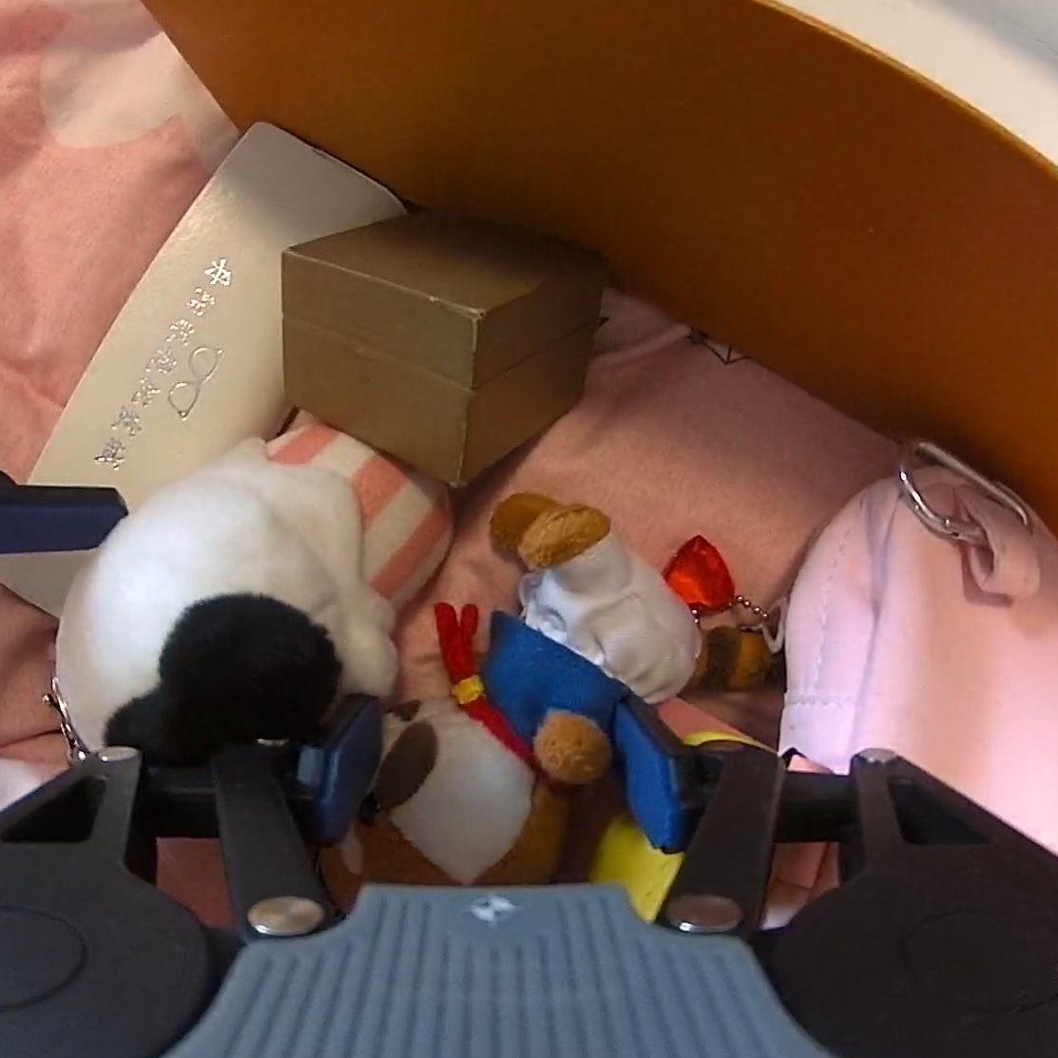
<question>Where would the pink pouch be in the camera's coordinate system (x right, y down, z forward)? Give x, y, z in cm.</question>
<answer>(9.4, 1.8, 13.1)</answer>
